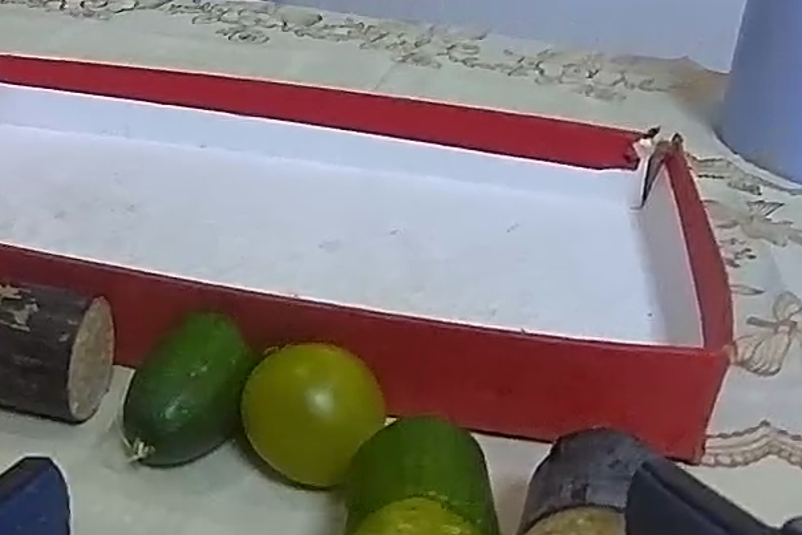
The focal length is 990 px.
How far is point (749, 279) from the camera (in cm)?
37.7
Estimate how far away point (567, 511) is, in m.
0.193
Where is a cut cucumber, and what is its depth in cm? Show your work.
Position in the image: (182, 397)
Endpoints: (133, 375), (238, 404)
Size in the image = √((238 - 133)² + (404 - 375)²) = 109 px
True size ≈ 2.7 cm
Distance = focal length · true size / size in the image = 990 · 2.7 / 109 = 24.5 cm
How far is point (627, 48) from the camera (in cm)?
128.7
